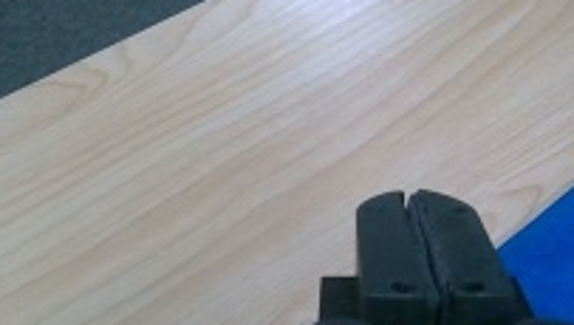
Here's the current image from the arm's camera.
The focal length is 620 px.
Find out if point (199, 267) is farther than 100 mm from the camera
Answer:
Yes
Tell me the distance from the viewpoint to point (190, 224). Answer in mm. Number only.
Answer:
253
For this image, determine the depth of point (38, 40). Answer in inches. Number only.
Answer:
47.6
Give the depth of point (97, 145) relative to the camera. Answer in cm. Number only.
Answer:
28.2
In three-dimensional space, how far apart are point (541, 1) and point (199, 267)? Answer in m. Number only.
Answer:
0.221
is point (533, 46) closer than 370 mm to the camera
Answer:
Yes
